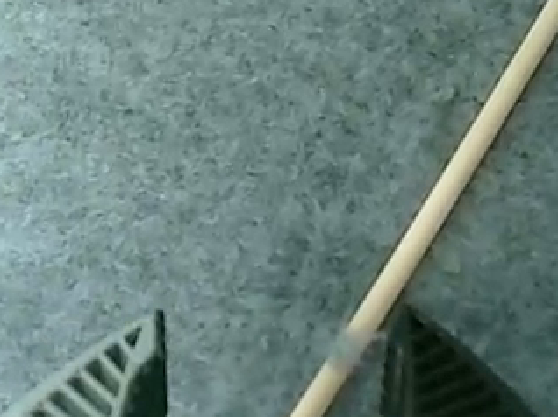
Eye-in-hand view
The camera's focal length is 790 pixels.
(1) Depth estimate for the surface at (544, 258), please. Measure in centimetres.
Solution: 17.9 centimetres from the camera.
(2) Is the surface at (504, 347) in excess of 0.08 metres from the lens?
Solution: Yes
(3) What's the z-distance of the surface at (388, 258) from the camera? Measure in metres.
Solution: Somewhere near 0.181 metres.
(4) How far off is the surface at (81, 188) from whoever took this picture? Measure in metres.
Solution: Roughly 0.190 metres.
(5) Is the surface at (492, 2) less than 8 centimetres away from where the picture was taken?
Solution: No
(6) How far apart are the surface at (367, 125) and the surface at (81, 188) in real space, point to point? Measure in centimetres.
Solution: Approximately 7.1 centimetres.
